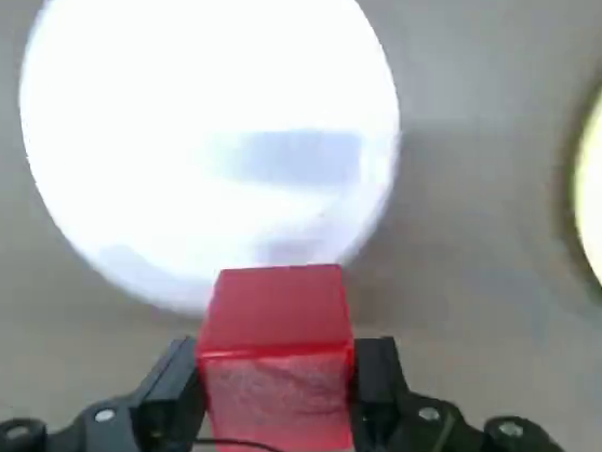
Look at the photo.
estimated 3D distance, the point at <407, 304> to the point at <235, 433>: 13.7 centimetres.
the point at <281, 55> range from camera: 20.5 centimetres.
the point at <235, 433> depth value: 12.7 centimetres.
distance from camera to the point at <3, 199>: 23.7 centimetres.
